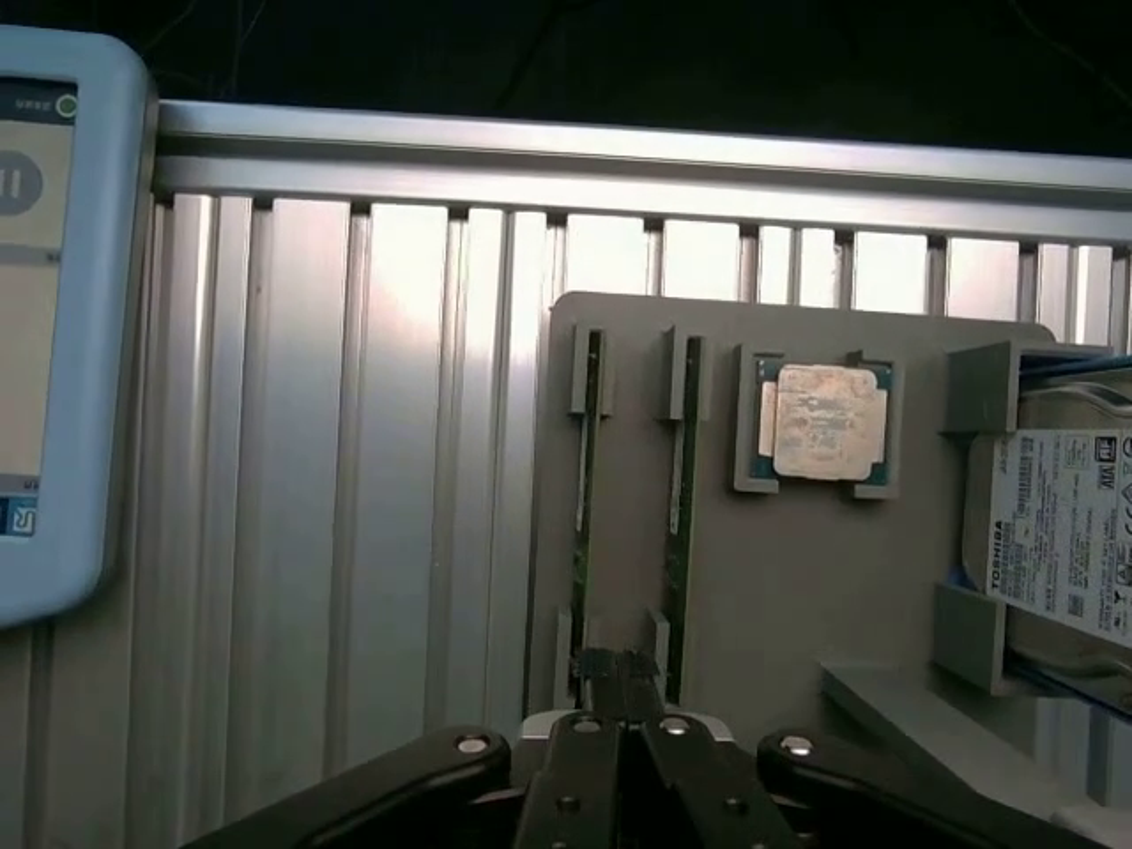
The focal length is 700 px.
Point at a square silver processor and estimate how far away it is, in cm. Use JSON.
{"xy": [832, 407], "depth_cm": 26.6}
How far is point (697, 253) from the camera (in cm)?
28.6
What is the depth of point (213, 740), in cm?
27.8
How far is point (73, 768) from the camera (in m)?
0.28
